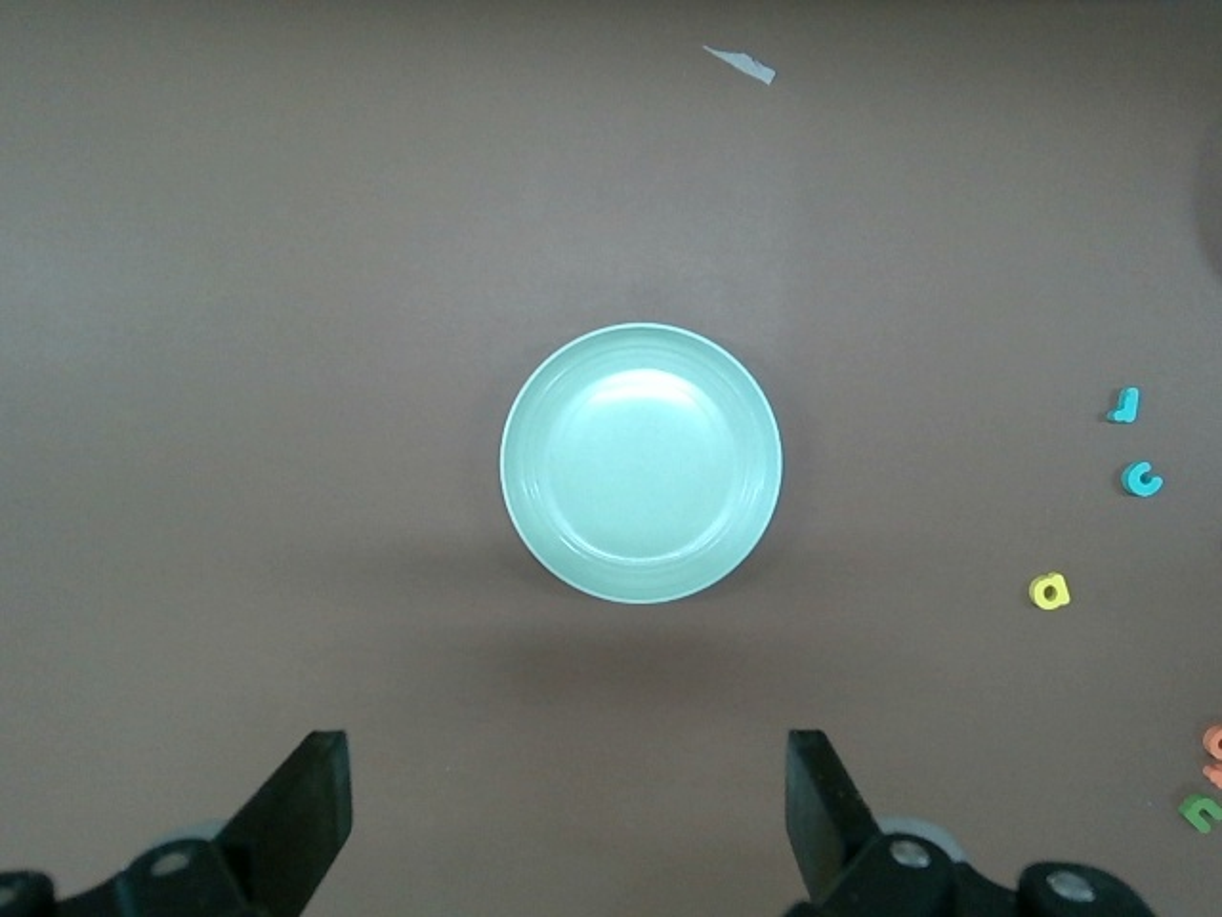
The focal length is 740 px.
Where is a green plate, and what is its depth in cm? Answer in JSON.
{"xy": [644, 465], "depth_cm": 54.0}
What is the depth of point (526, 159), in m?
0.530
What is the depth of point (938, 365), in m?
0.537
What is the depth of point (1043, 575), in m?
0.547
